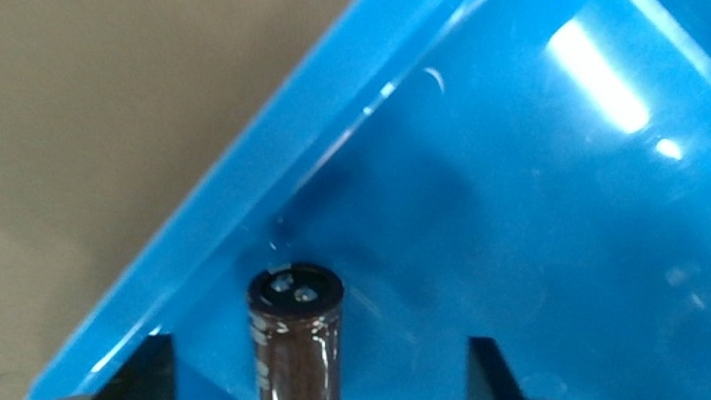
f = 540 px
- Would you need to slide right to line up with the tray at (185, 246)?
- No
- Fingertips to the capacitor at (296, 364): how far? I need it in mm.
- Approximately 9 mm.
